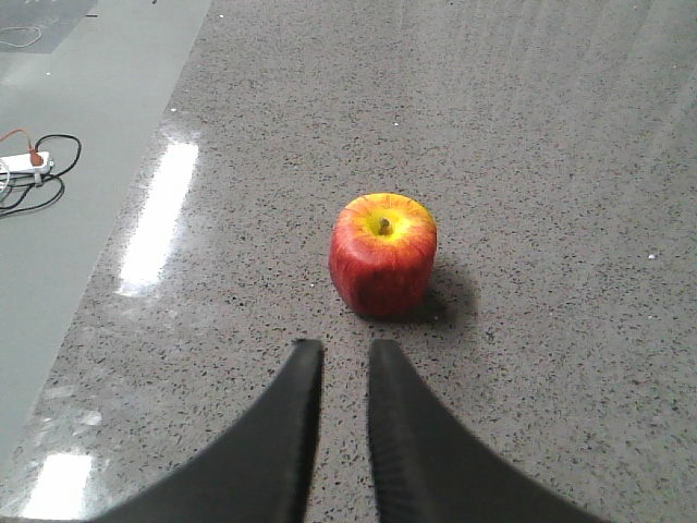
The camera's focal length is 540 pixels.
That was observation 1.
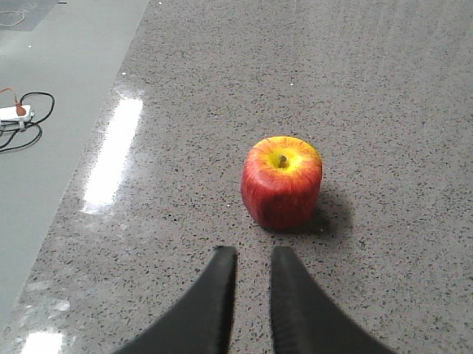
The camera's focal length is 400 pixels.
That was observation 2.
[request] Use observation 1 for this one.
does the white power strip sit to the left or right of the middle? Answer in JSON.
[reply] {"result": "left"}
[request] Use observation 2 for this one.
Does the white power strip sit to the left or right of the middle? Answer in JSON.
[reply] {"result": "left"}
